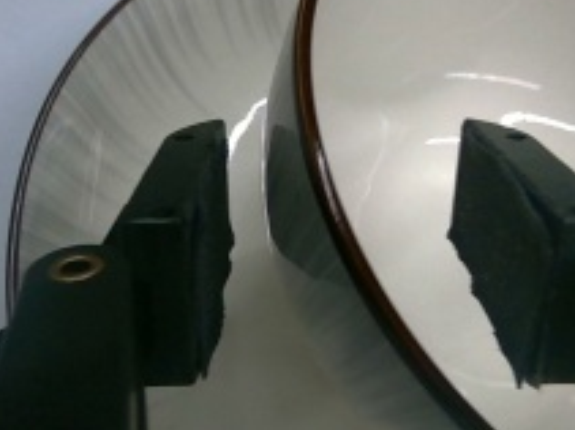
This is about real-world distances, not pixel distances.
Pixel (1, 159) and pixel (145, 194) sit about 0.072 meters from each other.
Measured from the camera, pixel (505, 200) is 0.087 meters away.
The camera sees pixel (1, 159) at a depth of 0.136 meters.
A string stretched from pixel (371, 129) to pixel (535, 180) would measure 0.073 meters.
Measured from the camera, pixel (415, 159) is 0.156 meters away.
Pixel (355, 172) lies at roughly 0.149 meters from the camera.
In this image, the depth of pixel (535, 180) is roughly 0.081 meters.
The camera is separated from pixel (371, 129) by 0.151 meters.
